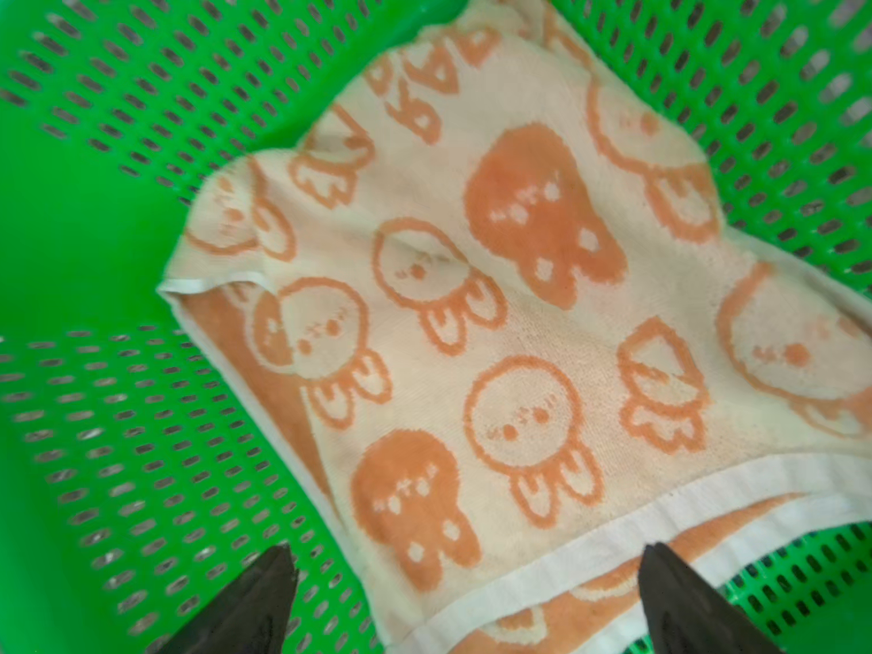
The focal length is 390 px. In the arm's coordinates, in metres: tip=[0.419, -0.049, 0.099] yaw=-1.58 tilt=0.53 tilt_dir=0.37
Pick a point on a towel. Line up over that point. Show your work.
Towel: pixel (534, 372)
Where the gripper would land: (494, 482)
Gap right in the image ~ 0.017 m
Gap up in the image ~ 0.041 m
Image right, in the arm's axes = (cos(yaw), sin(yaw)) = (cos(-1.58), sin(-1.58)) = (-0.009, -1.000)
Image up, in the arm's axes = (-sin(yaw), cos(yaw)) = (1.000, -0.009)
Move = gap right * image right + gap up * image up = 0.017 * (-0.009, -1.000) + 0.041 * (1.000, -0.009) = (0.041, -0.017) m
Goal = tip + move = (0.419, -0.049) + (0.041, -0.017) = (0.460, -0.066) m
Length of the move = sqrt(0.041**2 + (-0.017)**2) = 0.044 m
Lined up before moving (within 0.02 m)? 0.044 >= 0.02, so no
